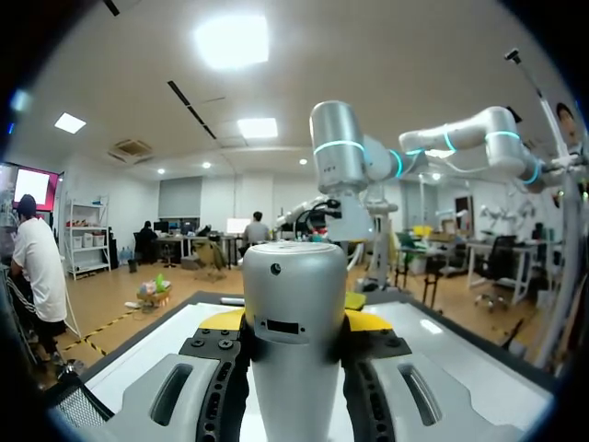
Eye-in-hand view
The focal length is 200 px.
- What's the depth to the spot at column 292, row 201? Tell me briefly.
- Maybe 4.80 meters.
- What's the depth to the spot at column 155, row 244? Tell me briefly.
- Maybe 4.12 meters.
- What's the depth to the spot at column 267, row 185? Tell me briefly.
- Maybe 4.78 meters.
